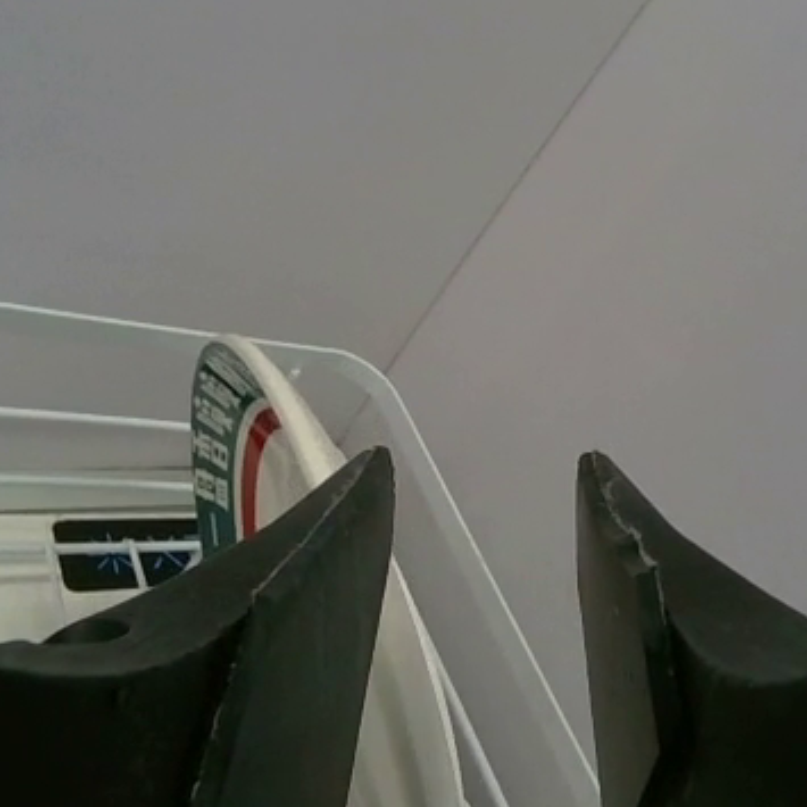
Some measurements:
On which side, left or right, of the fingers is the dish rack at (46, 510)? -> Left.
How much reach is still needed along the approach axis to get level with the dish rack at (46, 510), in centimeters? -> Roughly 10.1 centimeters.
